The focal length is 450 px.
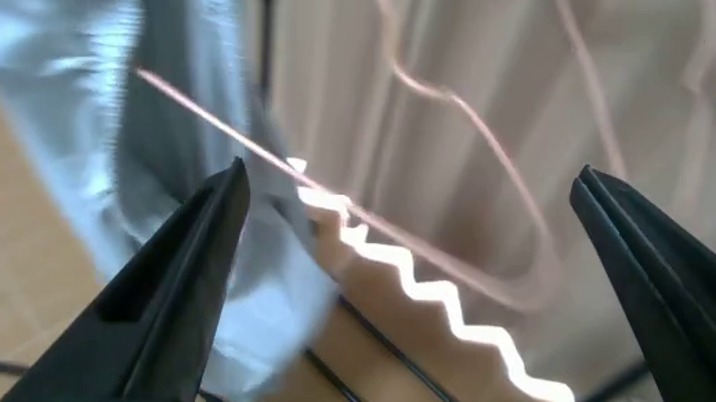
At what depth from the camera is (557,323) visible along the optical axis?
1.064m

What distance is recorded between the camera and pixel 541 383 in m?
1.076

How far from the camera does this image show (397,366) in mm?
1068

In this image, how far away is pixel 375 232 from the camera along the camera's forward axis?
1.286 meters

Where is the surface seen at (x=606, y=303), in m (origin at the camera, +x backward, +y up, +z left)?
(-0.924, -0.218, -0.528)

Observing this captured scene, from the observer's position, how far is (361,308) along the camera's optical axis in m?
1.156

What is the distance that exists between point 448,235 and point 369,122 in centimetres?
34.6

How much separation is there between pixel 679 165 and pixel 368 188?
2.398 ft

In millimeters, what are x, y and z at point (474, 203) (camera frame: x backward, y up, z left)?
(-1005, -7, -265)

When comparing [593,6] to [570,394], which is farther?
[570,394]

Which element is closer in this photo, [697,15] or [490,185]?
[697,15]

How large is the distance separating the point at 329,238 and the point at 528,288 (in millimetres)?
548

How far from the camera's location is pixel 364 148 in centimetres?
113.8

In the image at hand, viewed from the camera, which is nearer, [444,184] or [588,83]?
[588,83]

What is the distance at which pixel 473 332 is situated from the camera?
1.145 meters

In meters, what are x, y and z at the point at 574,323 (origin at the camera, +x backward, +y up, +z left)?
(-1.027, -0.290, -0.509)

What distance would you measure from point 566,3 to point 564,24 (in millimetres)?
30

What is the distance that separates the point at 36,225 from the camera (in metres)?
1.243

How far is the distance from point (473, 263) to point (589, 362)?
369 millimetres

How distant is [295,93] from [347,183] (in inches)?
11.09

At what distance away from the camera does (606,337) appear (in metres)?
0.985
